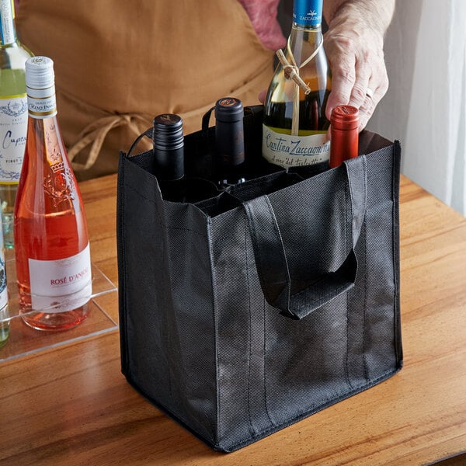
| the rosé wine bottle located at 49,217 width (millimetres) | 73 |
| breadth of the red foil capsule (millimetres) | 26 |
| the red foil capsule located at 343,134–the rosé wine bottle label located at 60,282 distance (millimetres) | 340 |
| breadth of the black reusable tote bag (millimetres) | 302 |
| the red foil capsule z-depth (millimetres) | 1177 |
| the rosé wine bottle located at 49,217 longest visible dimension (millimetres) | 294 |
